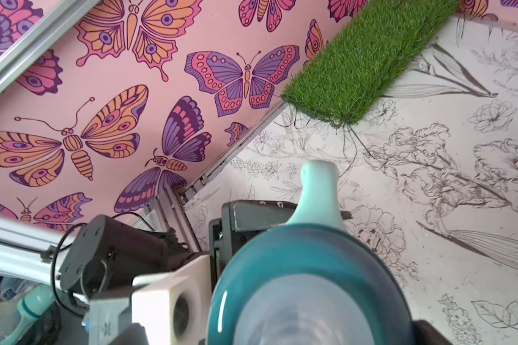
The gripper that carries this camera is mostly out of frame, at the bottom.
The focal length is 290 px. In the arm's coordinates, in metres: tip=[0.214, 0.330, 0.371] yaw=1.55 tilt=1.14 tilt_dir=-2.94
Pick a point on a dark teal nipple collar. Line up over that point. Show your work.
Dark teal nipple collar: at (310, 275)
Where the gripper would land: (277, 339)
Offset right in the image ≈ 0.020 m
Offset up in the image ≈ 0.011 m
Image right, in the arm's axes = (cos(yaw), sin(yaw)) = (cos(1.55), sin(1.55)) = (0.021, 1.000)
Image up, in the arm's axes = (-sin(yaw), cos(yaw)) = (-1.000, 0.021)
Move = offset right × image right + offset up × image up = 0.020 × (0.021, 1.000) + 0.011 × (-1.000, 0.021) = (-0.011, 0.020) m
Goal = tip + move = (0.214, 0.330) + (-0.011, 0.020) = (0.203, 0.350) m
Length of the move = √((-0.011)² + 0.020²) = 0.023 m
Lined up before the move (within 0.02 m)? 0.023 ≥ 0.02, so no
